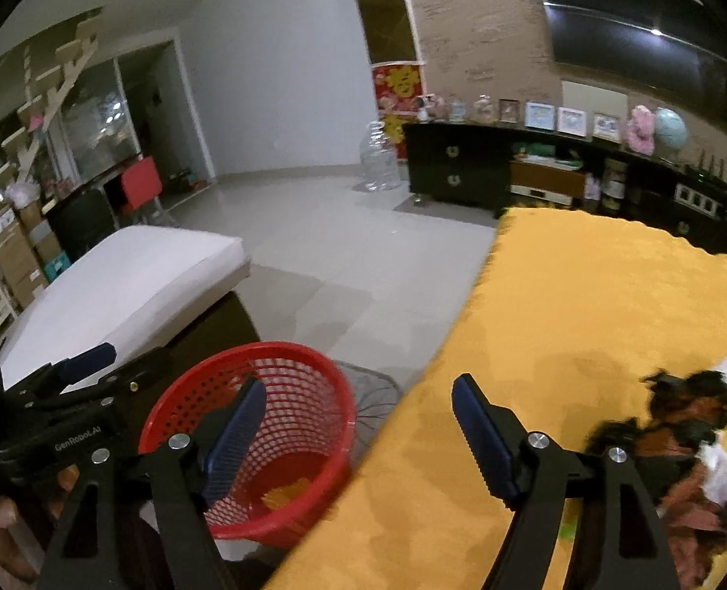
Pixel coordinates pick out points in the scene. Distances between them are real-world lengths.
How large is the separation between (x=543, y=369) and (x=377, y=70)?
194.9 centimetres

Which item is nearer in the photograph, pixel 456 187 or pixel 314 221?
pixel 456 187

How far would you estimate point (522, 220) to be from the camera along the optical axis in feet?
1.467

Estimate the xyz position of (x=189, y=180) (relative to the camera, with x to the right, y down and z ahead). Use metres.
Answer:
(-2.288, -1.533, 3.338)

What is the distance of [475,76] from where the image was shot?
1.261 metres

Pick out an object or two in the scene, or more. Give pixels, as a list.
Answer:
- basket [332, 423]

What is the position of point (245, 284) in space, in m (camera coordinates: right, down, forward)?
(-0.496, -0.047, 1.214)

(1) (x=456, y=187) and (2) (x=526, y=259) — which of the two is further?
(1) (x=456, y=187)

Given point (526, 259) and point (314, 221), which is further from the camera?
point (314, 221)

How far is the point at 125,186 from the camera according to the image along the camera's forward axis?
156.2 centimetres

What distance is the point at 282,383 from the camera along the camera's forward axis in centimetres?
31.8

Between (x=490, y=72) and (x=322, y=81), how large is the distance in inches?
46.70

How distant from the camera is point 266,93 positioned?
2097mm

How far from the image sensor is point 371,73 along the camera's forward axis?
5.145 feet

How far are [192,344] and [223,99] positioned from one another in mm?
3027

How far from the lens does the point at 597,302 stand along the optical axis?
0.276 metres

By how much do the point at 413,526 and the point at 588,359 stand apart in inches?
8.46

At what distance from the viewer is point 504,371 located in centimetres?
23.8
